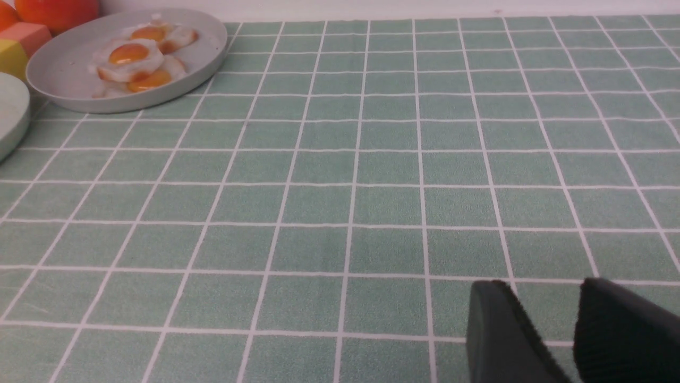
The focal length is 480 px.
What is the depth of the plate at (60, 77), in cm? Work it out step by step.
True size ≈ 18.0 cm
Edges: (27, 76), (225, 47)
Apparent size = √((225 − 27)² + (76 − 47)²) = 200 px
Distance = focal length × true size / apparent size = 480 × 18.0 / 200 = 43.2 cm
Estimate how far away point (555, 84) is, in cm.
42.3
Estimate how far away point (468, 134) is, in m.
0.378
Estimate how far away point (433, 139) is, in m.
0.375
